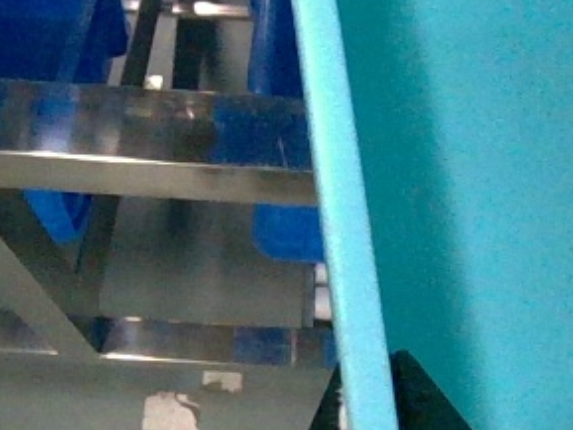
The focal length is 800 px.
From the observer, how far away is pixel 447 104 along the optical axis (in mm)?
177

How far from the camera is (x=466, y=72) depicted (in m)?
0.179

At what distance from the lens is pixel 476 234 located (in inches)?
6.67

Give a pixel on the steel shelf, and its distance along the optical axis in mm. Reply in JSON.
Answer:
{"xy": [4, 157], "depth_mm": 330}

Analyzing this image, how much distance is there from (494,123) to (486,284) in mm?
36

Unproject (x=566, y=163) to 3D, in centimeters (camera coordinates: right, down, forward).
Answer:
(6.1, -1.1, 17.4)

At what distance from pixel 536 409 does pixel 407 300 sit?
3.4cm

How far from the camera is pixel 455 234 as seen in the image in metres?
0.169

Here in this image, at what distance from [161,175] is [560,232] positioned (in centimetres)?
20.0

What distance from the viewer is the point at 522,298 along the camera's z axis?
16.6 cm

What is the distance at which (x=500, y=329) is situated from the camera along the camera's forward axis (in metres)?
0.164

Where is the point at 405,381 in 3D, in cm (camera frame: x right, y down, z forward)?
(1.3, 1.8, 8.6)

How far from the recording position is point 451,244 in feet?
0.554

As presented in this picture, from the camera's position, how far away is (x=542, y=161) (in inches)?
6.84
